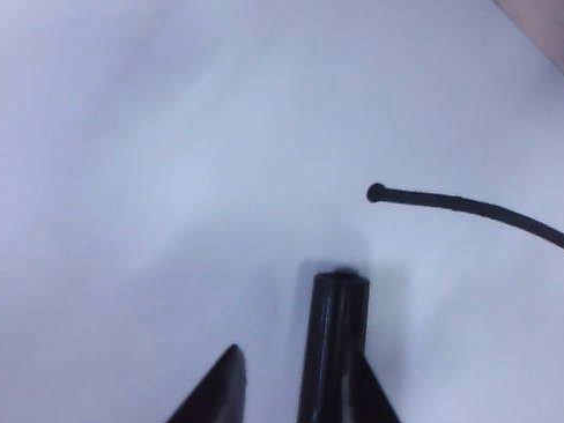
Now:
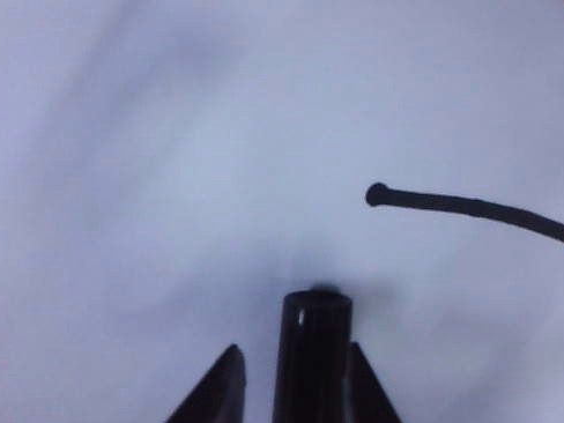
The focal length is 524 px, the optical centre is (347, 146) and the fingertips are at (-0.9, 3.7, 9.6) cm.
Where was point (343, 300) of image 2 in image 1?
[362, 281]
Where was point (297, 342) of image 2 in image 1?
[323, 322]
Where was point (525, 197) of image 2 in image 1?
[496, 193]
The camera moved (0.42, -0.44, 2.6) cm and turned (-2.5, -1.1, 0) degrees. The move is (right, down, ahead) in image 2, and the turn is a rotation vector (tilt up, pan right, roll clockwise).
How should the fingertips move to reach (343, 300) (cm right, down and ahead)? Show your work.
Match in image 1: (362, 281)
Lens distortion: small
With the camera's turn undone = (362, 281) rotated by (2.5, 1.1, 0) degrees = (372, 257)
Disparity in y = 257 − 300 = -43 px
Pixels from centre = 257 − 146 = 111 px
Depth = (focal length × move down − pixels from centre × move ahead) ÷ disparity = (524 × (-0.44) − 111 × 2.6) ÷ (-43) = (-230.56 − 288.6) ÷ (-43) = -519.16 ÷ (-43) = 12.1 cm
Right of the camera = (x − centre x) × depth ÷ focal length = (343 − 347) × 12.1 ÷ 524 = -0.1 cm
Down from the camera = (y − centre y) × depth ÷ focal length = (300 − 146) × 12.1 ÷ 524 = 3.6 cm
Offset = (right, down, depth) − fingertips = (-0.1, 3.6, 12.1) − (-0.9, 3.7, 9.6) = (0.8, -0.1, 2.5) cm
Between the fingers? no
